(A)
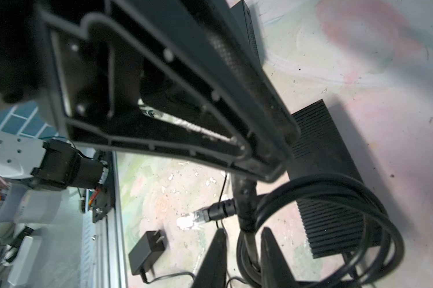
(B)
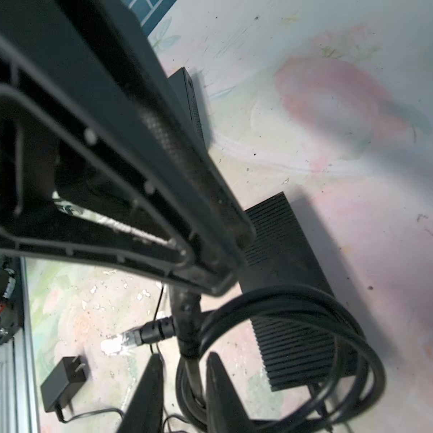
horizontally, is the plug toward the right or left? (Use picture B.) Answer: left
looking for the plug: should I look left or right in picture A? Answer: left
